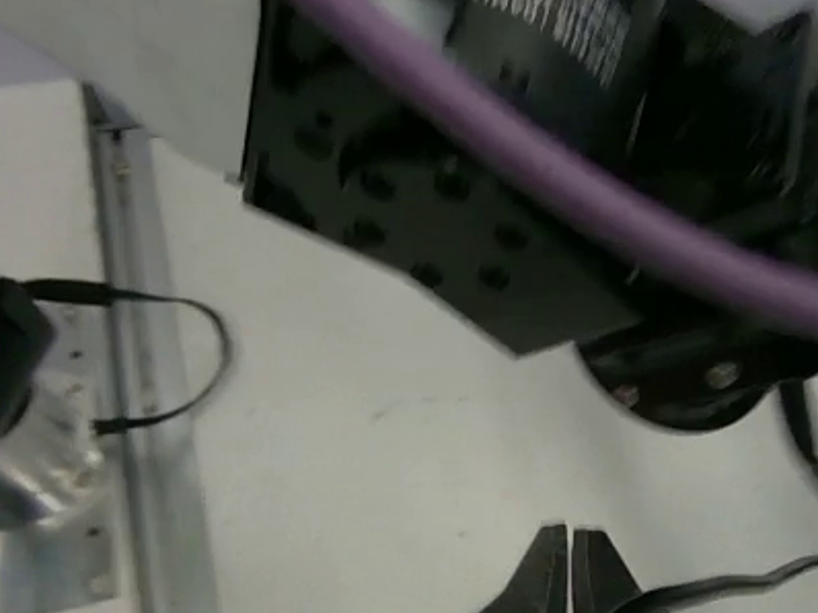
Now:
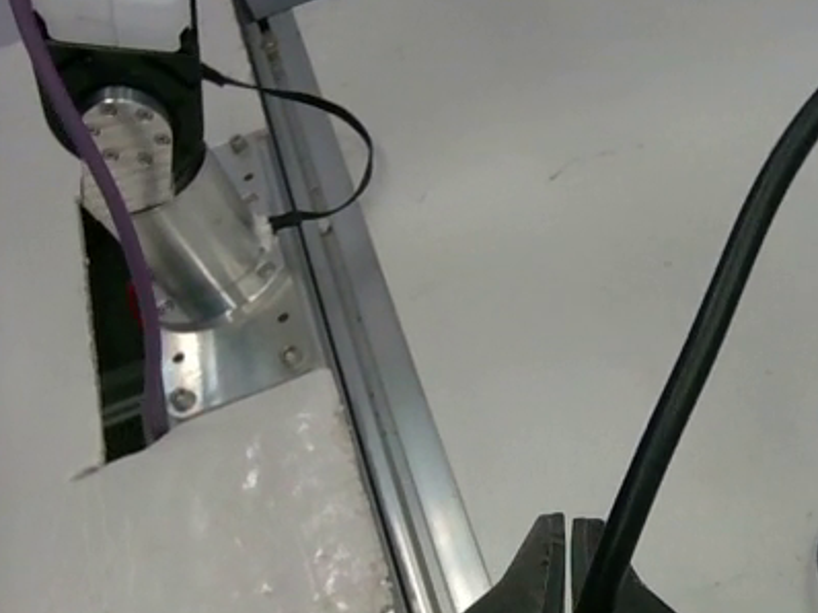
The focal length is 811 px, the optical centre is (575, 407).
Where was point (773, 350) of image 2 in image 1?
out of view
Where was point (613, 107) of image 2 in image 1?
[446, 349]
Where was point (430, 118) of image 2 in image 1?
[273, 317]
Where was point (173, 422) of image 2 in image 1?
out of view
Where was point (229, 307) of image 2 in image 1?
[39, 514]
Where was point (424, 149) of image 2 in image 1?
[262, 353]
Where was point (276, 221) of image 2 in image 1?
[101, 425]
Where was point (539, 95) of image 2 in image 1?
[381, 317]
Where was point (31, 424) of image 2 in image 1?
out of view
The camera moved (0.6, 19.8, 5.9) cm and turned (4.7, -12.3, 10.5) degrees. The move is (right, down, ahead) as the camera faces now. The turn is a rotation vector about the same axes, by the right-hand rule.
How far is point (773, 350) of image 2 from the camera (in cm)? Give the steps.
Match in image 1: out of view, so can't triangulate
Depth by eye ≈ 40.1 cm
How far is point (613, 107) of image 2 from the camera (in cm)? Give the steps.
Match in image 1: (446, 349)
Lens distortion: small
With the camera's turn undone = (446, 349) rotated by (-4.7, 12.3, -10.5) degrees = (618, 424)
Shift in y = 424 - 107 = 317 px
Pixels from centre = 424 - 407 = 17 px
Depth = (focal length * move down - pixels from centre * move ahead) / shift = (811 * 19.8 - 17 * 5.9) / 317 = (16057.8 - 100.3) / 317 = 15957.5 / 317 = 50.3 cm
